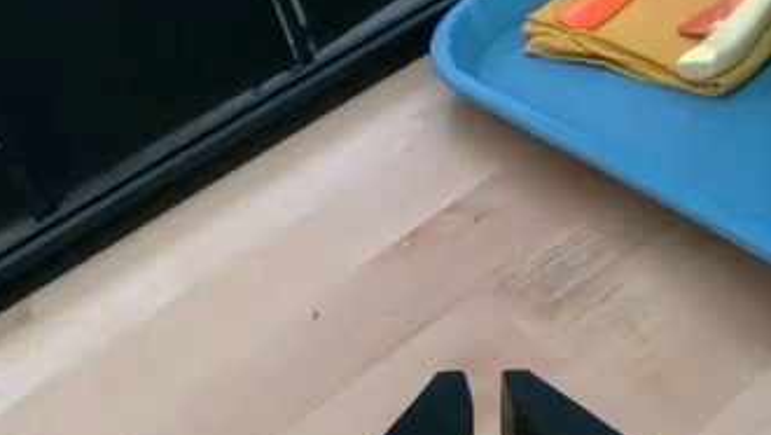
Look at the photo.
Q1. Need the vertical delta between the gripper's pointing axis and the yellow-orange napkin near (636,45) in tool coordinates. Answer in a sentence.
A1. The gripper's vertical error to the yellow-orange napkin, expressed in its own frame, is 3.1 cm up.

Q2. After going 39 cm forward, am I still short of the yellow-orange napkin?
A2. no

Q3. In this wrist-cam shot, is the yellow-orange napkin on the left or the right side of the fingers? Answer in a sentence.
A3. Horizontally, the yellow-orange napkin is offset from the gripper to the right.

